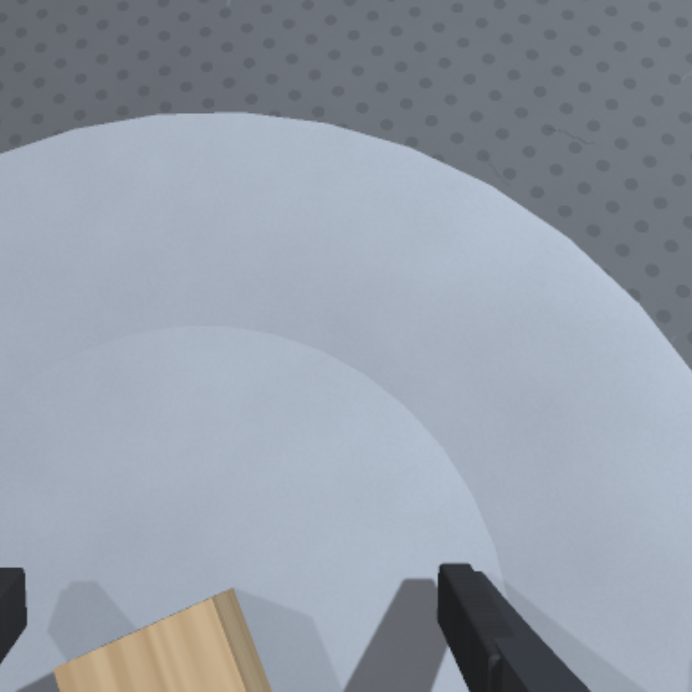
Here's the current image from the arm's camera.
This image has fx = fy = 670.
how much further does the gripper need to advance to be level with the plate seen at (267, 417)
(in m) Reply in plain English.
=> Roughly 0.028 meters.
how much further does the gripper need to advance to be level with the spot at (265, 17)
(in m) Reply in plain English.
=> Roughly 0.083 meters.
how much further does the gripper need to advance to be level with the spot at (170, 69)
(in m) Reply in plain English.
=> Roughly 0.077 meters.
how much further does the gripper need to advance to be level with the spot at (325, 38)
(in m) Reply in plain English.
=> Roughly 0.078 meters.
